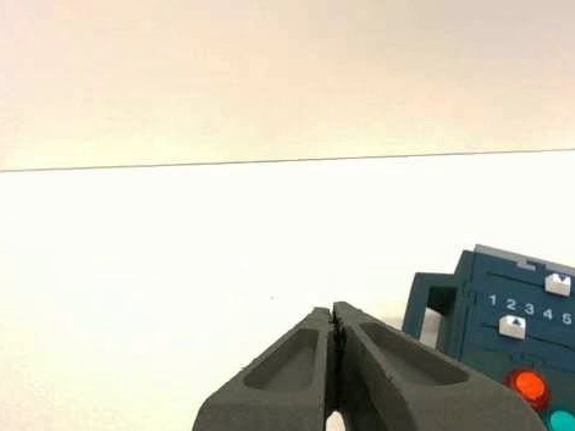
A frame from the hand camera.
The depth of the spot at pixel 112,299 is 53 centimeters.
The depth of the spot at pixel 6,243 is 57 centimeters.
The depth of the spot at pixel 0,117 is 60 centimeters.
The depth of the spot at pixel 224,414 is 8 centimeters.
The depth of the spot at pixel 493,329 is 42 centimeters.
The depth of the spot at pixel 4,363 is 48 centimeters.
